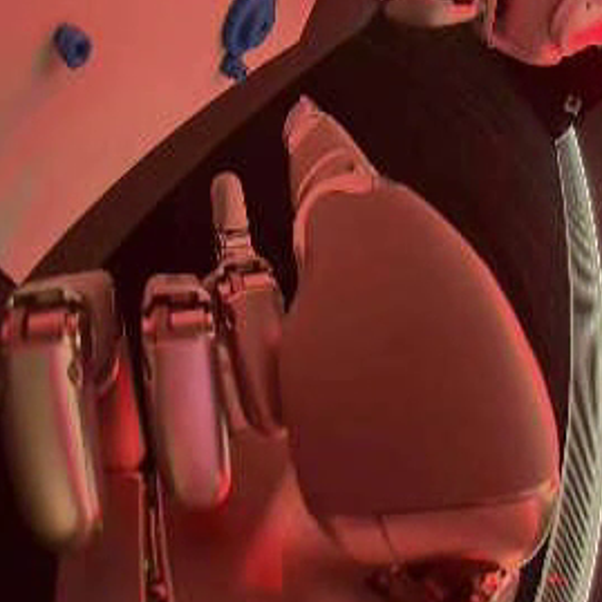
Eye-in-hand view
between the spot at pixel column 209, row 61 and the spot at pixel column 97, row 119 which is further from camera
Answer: the spot at pixel column 209, row 61
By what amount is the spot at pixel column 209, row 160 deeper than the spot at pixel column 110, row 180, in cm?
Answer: roughly 18.5 centimeters
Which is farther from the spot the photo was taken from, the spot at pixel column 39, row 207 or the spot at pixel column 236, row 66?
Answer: the spot at pixel column 236, row 66
